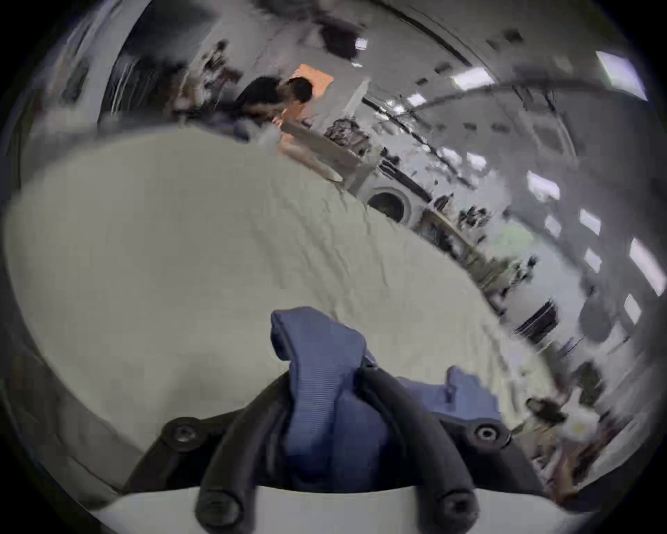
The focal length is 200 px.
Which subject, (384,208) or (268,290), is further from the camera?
(384,208)

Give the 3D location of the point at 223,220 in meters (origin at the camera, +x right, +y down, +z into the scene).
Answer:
(-0.240, -0.103, 0.379)

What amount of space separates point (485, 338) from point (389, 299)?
0.491 m

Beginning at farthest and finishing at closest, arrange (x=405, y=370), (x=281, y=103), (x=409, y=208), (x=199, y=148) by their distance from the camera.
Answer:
(x=409, y=208)
(x=281, y=103)
(x=199, y=148)
(x=405, y=370)

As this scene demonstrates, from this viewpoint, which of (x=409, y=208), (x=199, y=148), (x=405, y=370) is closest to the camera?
(x=405, y=370)

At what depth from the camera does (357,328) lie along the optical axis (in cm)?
36.5

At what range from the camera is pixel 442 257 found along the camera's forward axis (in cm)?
102.3

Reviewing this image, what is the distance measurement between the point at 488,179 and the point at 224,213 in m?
7.905

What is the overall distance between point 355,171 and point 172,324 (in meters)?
1.803

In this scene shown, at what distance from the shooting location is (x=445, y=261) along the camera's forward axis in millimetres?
1000

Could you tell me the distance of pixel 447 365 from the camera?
15.86 inches

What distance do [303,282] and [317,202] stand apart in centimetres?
42.1

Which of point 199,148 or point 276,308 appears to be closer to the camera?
point 276,308

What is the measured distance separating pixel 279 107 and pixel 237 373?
5.786 feet

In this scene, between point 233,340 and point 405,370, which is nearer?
point 233,340

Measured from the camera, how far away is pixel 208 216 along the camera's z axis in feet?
1.189

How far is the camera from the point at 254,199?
1.634ft

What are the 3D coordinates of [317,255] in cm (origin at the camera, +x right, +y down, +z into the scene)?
(-3.9, -3.0, 46.6)

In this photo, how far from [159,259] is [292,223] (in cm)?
33.8

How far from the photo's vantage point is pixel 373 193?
1588 mm

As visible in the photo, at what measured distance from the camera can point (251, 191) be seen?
52.4 centimetres

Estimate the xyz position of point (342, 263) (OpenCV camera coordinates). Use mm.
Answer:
(22, -10, 492)

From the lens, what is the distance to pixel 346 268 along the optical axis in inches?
19.13
